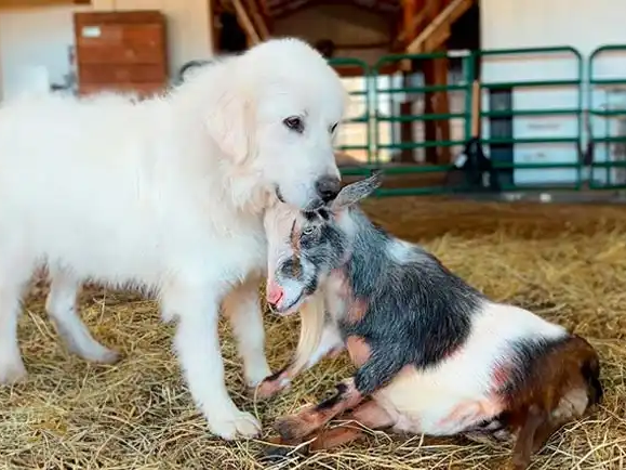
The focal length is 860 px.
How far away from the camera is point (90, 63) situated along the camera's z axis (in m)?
9.05

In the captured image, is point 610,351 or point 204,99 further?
point 610,351

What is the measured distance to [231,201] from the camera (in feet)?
7.97

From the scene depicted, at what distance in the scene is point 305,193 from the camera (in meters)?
2.25

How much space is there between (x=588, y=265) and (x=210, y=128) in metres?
3.04

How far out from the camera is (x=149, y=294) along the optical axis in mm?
2861

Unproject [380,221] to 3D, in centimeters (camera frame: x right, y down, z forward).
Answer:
(52, -10, 669)

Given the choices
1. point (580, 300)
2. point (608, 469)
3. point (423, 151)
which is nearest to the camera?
point (608, 469)

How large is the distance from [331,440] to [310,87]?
3.11ft

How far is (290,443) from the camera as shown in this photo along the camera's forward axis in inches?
89.7

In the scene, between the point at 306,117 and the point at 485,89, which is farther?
the point at 485,89

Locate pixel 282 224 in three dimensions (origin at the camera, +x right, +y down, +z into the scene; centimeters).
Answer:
(-8, -3, 229)

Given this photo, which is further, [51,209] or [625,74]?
[625,74]

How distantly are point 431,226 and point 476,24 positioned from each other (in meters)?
7.19

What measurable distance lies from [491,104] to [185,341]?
6.72m

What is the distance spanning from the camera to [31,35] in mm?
14376

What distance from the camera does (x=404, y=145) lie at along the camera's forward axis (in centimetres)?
822

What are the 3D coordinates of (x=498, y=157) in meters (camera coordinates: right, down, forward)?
(1.89, -0.79, 8.85)

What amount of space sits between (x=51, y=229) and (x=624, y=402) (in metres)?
1.87

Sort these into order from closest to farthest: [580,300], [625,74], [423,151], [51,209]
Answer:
1. [51,209]
2. [580,300]
3. [625,74]
4. [423,151]

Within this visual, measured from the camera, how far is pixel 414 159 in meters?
15.4

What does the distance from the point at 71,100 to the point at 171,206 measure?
752 mm

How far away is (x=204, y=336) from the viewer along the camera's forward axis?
2471 millimetres
